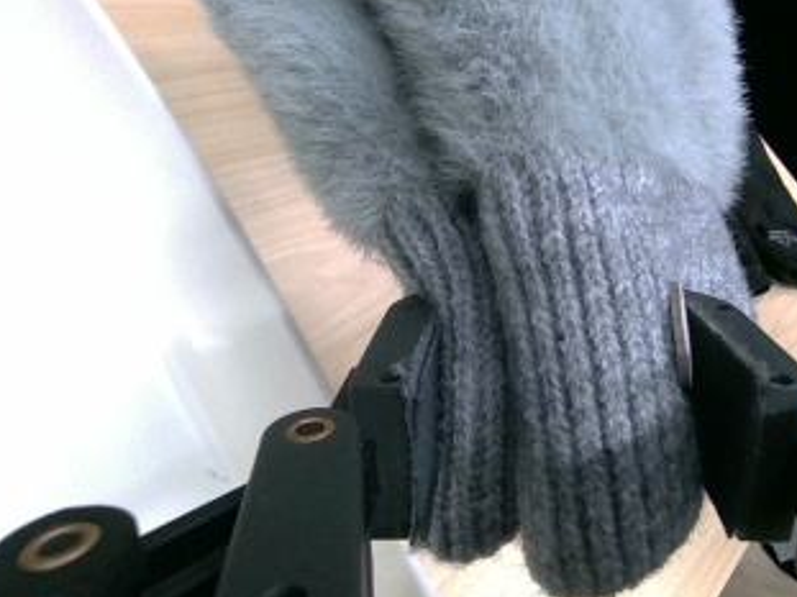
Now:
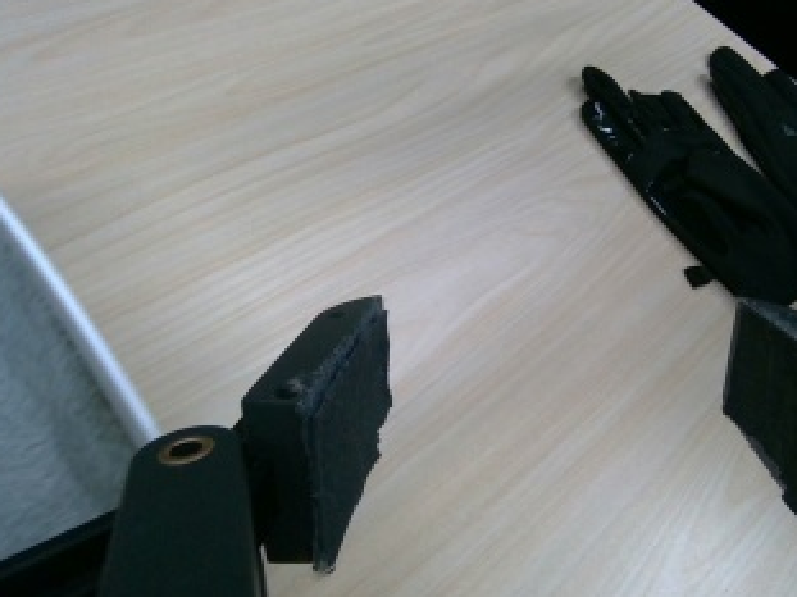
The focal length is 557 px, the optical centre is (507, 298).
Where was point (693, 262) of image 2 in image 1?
hidden
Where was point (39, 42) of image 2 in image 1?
out of view
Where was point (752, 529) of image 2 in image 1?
hidden
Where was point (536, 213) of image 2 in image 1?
hidden
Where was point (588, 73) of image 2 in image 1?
hidden
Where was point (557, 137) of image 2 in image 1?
hidden
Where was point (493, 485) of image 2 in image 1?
hidden
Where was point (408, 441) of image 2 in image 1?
hidden
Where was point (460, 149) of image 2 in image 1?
hidden
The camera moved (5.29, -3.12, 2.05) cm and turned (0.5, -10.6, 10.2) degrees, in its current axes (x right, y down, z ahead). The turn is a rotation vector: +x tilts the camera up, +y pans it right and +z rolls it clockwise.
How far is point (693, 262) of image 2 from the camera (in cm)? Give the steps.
Same point in image 1: hidden, so can't triangulate
Depth by eye ≈ 34.5 cm
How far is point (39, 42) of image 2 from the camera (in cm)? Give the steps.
Same point in image 1: out of view, so can't triangulate
Depth by eye ≈ 30.6 cm
